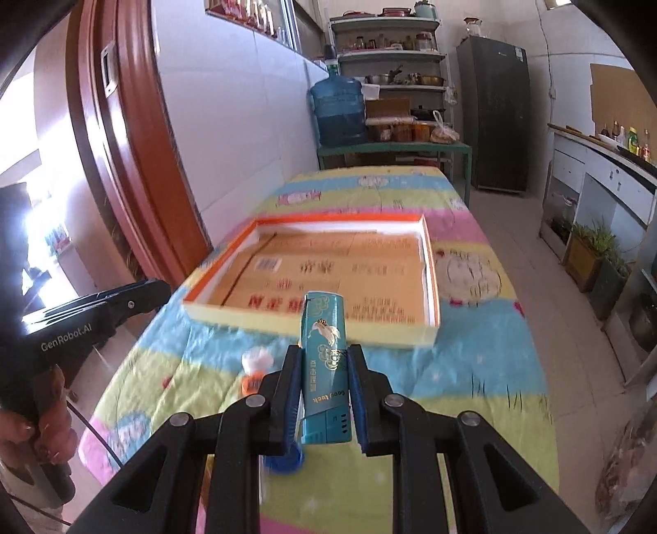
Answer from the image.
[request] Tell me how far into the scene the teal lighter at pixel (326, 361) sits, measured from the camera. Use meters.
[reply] It's about 0.120 meters away.
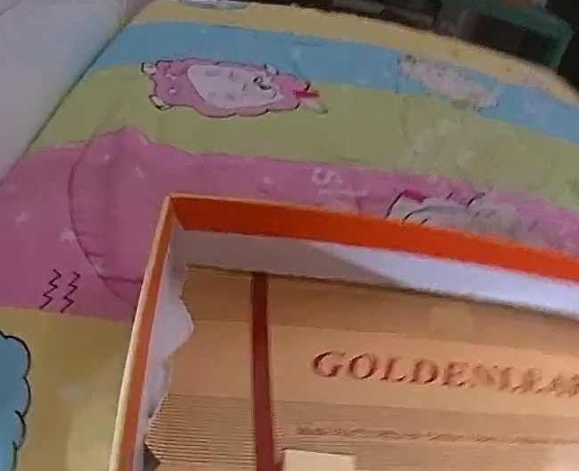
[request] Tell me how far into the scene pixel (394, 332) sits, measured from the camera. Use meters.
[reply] It's about 0.198 meters away.
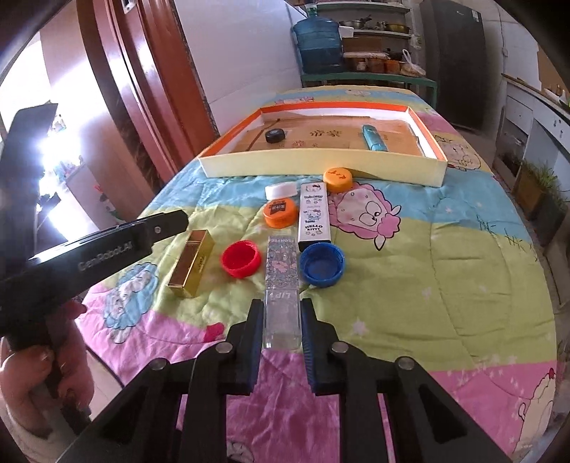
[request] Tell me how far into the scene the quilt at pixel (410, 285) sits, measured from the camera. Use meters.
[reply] It's about 0.131 meters away.
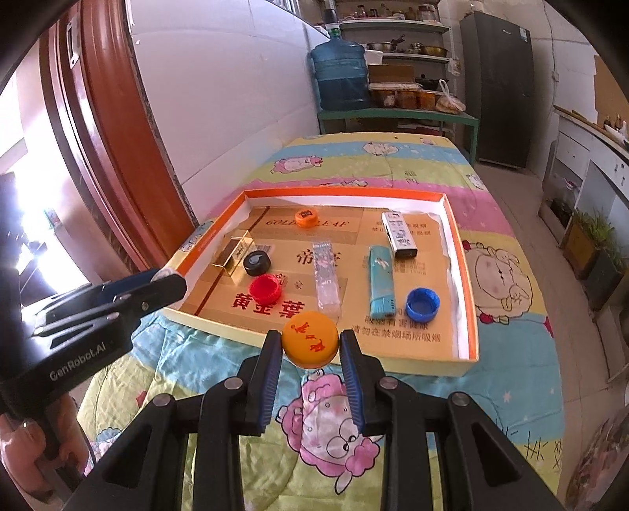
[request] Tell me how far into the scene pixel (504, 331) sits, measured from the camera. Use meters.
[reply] It's about 0.167 meters away.
